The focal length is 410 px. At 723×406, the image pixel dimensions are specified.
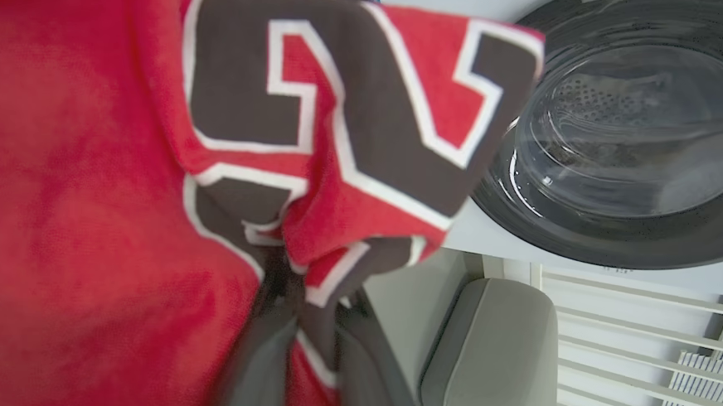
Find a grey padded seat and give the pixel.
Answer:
(489, 384)

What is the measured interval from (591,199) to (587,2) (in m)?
0.25

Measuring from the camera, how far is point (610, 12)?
46.8 centimetres

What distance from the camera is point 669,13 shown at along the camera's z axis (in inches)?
17.71

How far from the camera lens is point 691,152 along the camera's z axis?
511 millimetres

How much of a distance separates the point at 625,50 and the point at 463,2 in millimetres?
187

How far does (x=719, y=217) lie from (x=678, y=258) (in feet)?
0.20

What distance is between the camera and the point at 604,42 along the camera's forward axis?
487 mm

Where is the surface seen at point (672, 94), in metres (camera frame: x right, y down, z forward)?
(0.338, -0.117, 0.490)

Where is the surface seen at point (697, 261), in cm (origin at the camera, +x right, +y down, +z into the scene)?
(39.6, 7.0, 52.1)

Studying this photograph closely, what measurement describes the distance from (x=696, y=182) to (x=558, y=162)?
14.8 centimetres

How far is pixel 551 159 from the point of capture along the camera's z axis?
0.57m

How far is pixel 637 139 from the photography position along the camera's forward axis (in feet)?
1.75

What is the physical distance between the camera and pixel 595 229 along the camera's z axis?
0.59 metres

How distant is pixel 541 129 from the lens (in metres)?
0.56
